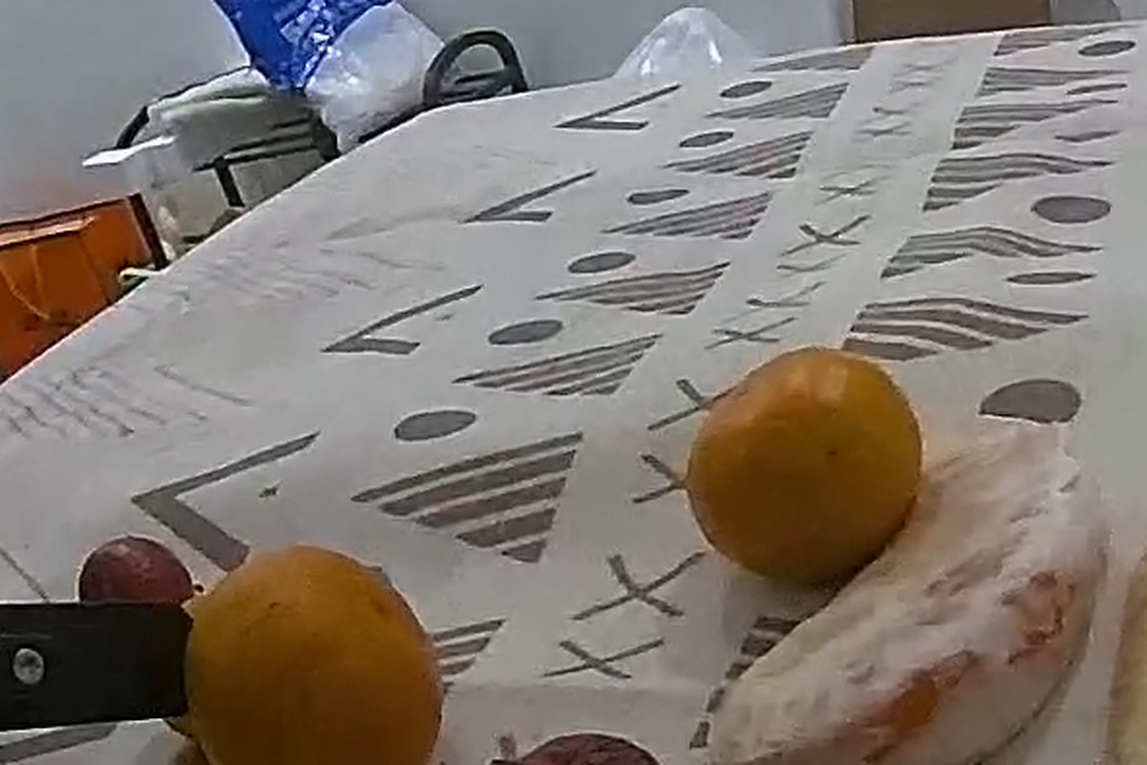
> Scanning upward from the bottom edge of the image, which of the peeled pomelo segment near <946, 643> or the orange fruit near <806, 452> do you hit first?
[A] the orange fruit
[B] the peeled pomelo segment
[B] the peeled pomelo segment
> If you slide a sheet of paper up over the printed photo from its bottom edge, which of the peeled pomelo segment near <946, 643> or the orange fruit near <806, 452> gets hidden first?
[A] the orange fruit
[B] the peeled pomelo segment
[B] the peeled pomelo segment
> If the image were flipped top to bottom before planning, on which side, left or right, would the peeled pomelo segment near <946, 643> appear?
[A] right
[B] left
[A] right
